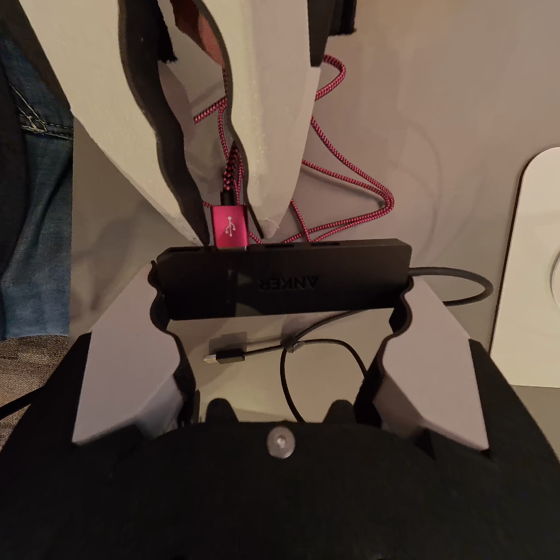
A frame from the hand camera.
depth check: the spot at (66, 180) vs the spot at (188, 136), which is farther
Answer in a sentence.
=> It's the spot at (66, 180).
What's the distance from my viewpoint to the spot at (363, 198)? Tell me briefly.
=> 22.0 cm or so.
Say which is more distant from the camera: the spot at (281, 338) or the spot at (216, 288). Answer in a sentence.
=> The spot at (281, 338) is further away.
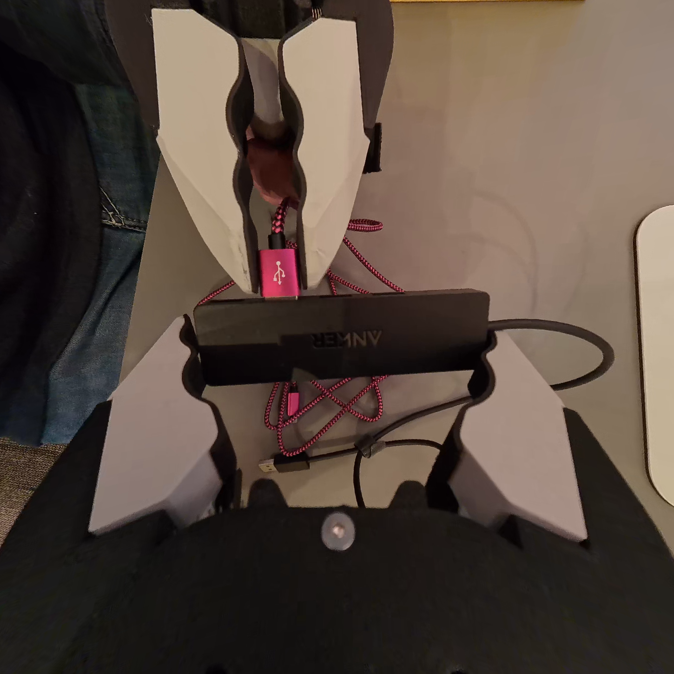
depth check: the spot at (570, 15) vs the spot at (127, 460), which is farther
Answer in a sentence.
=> It's the spot at (570, 15).
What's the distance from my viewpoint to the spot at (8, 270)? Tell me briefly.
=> 21.0 cm or so.
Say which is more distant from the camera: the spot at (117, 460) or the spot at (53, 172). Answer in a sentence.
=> The spot at (53, 172) is further away.
